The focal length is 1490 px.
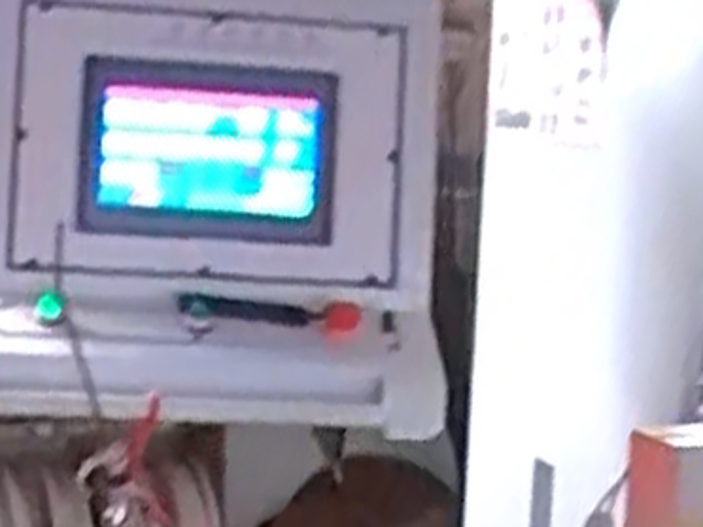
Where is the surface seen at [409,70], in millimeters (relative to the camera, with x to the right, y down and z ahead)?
(62, -207, 1605)

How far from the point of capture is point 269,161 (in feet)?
5.178

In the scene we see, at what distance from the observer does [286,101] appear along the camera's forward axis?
5.190 feet

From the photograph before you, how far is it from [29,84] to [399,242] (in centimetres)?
41.0

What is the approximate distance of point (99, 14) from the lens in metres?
1.544

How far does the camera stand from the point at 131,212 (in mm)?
1583

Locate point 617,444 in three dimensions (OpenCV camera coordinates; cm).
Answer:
(31.9, 21.9, 177.1)

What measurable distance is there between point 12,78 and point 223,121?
0.214 meters

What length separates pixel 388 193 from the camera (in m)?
1.571

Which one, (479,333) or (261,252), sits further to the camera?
(479,333)

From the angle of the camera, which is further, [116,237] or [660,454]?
[116,237]

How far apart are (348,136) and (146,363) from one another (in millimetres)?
324

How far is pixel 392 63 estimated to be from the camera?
1578 millimetres

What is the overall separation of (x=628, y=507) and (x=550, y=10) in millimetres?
634

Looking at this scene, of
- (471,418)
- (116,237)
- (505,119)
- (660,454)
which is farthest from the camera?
(471,418)

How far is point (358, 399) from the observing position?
142.3 centimetres

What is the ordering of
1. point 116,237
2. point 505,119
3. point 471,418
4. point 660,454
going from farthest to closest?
point 471,418
point 505,119
point 116,237
point 660,454

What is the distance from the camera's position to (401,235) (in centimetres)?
159.3

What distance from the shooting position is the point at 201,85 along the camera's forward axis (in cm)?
158.1

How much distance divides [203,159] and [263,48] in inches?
5.35

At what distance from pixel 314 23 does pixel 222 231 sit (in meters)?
0.243

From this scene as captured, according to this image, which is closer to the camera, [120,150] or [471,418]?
[120,150]

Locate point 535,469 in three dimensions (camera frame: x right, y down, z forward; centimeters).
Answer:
(23.1, 26.0, 186.1)
